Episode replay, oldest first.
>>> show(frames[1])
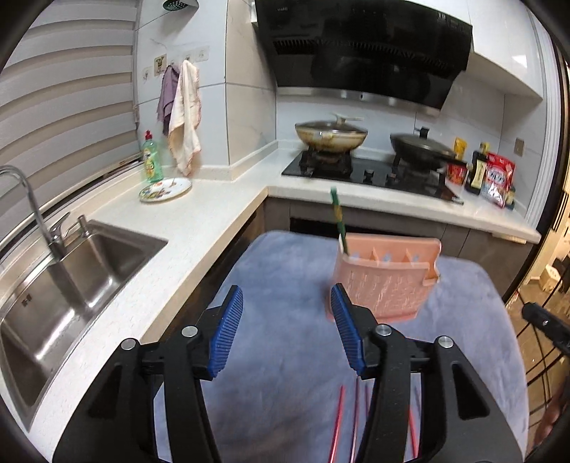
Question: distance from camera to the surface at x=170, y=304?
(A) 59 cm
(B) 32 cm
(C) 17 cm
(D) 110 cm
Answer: (B) 32 cm

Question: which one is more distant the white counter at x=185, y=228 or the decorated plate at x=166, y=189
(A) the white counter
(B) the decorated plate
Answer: (B) the decorated plate

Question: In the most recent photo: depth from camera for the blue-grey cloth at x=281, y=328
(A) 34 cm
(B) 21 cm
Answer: (A) 34 cm

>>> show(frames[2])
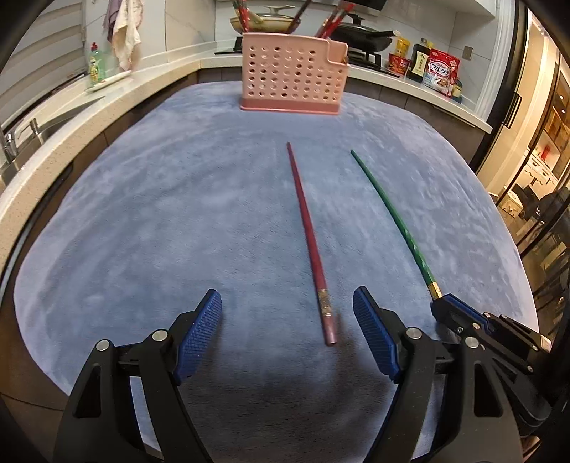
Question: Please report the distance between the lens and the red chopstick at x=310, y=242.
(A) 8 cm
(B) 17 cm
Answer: (B) 17 cm

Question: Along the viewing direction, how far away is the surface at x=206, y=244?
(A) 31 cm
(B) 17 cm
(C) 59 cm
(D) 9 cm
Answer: (B) 17 cm

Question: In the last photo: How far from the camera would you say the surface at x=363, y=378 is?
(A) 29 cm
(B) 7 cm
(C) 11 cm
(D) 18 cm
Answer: (C) 11 cm

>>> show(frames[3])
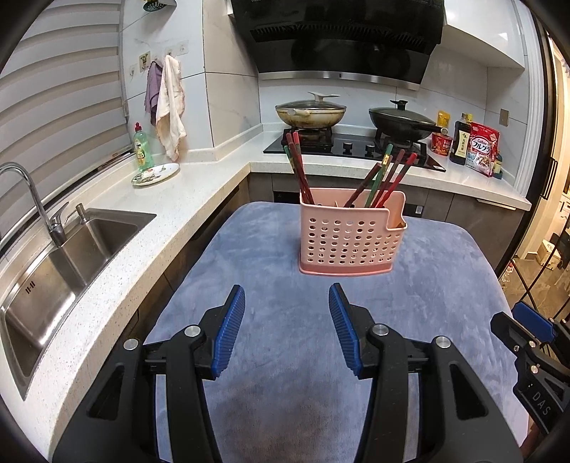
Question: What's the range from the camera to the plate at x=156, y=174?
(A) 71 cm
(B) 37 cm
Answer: (A) 71 cm

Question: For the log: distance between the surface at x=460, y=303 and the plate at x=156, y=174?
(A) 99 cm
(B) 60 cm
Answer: (A) 99 cm

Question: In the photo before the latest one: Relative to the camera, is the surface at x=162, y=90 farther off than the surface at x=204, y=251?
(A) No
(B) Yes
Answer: (B) Yes

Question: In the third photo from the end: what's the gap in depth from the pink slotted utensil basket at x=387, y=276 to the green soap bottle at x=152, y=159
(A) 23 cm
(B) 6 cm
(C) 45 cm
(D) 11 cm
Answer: (C) 45 cm

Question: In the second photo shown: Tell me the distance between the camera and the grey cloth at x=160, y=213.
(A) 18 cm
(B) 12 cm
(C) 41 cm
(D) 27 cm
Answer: (A) 18 cm

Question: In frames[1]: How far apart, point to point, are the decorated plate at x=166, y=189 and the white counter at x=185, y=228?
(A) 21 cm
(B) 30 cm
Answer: (B) 30 cm

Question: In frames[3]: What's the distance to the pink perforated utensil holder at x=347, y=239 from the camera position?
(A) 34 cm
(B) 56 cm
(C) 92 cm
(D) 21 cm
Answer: (A) 34 cm

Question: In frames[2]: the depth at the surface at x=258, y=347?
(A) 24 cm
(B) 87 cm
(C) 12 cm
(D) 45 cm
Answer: (C) 12 cm

